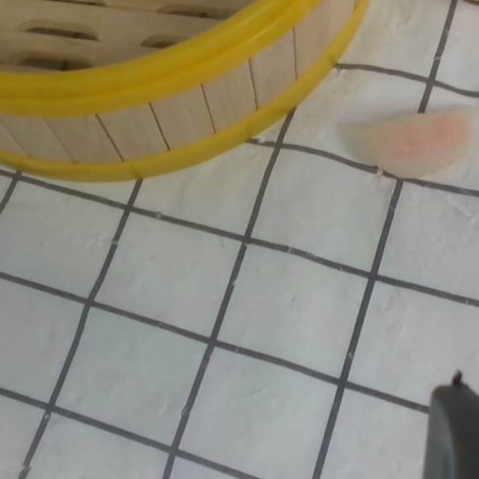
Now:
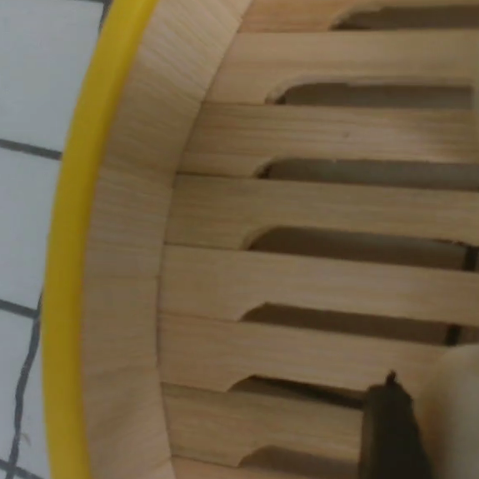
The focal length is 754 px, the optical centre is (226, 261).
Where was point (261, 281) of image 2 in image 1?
out of view
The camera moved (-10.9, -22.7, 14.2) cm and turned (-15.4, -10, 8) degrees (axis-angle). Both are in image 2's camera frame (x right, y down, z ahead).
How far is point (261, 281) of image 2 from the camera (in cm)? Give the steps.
In image 1: out of view, so can't triangulate
Depth by eye ≈ 13.9 cm
